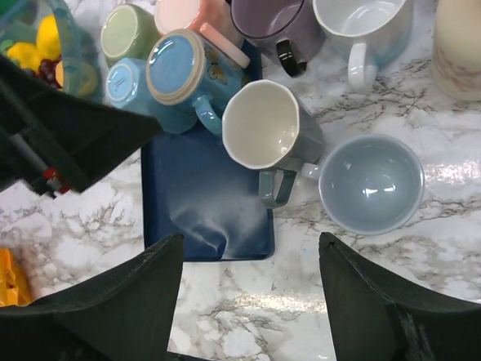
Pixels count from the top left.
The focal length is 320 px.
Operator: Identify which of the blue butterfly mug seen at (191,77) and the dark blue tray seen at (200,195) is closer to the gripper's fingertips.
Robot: The blue butterfly mug.
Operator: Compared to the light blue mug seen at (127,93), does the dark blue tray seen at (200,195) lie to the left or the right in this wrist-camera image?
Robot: Right.
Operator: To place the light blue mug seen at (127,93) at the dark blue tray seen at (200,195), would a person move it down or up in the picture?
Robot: Down.
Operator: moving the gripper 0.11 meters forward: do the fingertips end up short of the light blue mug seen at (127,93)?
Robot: Yes.
